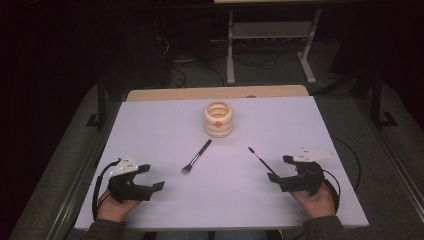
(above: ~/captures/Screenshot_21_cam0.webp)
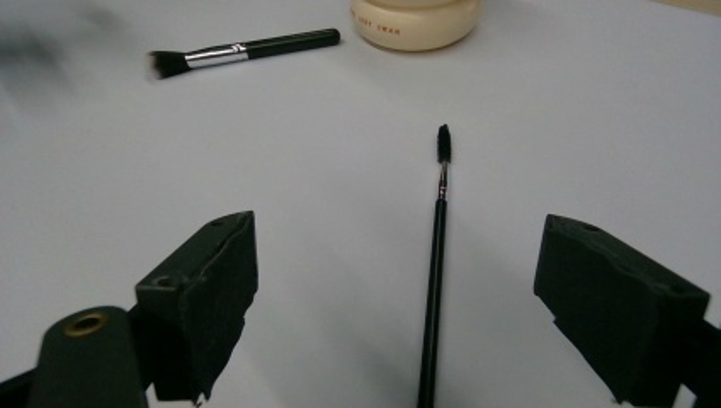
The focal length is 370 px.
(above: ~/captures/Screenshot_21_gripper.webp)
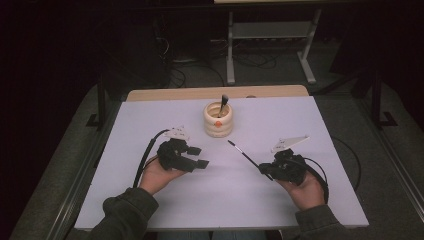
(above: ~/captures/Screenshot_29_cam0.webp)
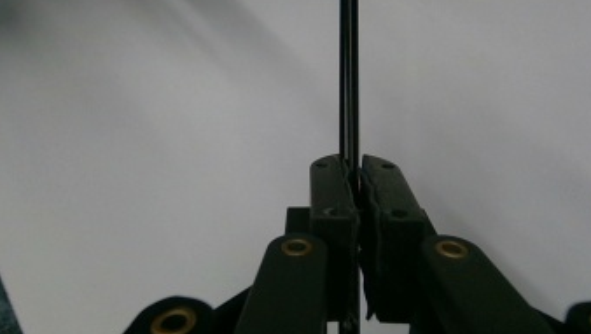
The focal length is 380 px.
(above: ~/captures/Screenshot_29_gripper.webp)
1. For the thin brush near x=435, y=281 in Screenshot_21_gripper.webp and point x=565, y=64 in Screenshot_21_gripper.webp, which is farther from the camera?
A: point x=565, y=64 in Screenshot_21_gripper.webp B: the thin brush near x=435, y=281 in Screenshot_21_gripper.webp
A: point x=565, y=64 in Screenshot_21_gripper.webp
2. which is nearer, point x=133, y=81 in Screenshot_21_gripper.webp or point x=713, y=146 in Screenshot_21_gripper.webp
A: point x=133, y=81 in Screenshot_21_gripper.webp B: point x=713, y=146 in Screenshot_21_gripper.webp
B: point x=713, y=146 in Screenshot_21_gripper.webp
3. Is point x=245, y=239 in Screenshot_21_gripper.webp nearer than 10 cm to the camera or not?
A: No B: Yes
B: Yes
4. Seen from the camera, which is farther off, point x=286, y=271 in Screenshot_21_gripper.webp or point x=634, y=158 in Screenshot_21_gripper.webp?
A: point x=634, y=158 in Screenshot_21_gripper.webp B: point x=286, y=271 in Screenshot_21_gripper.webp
A: point x=634, y=158 in Screenshot_21_gripper.webp
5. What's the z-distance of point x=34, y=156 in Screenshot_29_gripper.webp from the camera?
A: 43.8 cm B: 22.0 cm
B: 22.0 cm
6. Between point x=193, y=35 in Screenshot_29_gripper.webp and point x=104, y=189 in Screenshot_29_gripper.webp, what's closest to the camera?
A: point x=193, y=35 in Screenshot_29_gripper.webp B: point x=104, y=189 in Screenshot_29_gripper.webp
B: point x=104, y=189 in Screenshot_29_gripper.webp
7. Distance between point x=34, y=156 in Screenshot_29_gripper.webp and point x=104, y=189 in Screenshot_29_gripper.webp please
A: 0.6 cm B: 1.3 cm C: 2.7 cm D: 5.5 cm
D: 5.5 cm
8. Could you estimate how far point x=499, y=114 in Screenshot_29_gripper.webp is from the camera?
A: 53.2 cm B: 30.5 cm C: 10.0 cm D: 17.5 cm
D: 17.5 cm
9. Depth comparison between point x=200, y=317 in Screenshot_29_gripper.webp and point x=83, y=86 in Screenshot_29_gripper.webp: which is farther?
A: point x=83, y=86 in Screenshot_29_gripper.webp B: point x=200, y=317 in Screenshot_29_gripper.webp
A: point x=83, y=86 in Screenshot_29_gripper.webp
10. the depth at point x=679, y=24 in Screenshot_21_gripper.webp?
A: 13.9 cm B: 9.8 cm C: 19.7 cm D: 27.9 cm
D: 27.9 cm
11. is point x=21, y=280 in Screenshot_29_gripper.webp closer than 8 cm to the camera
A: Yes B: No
B: No
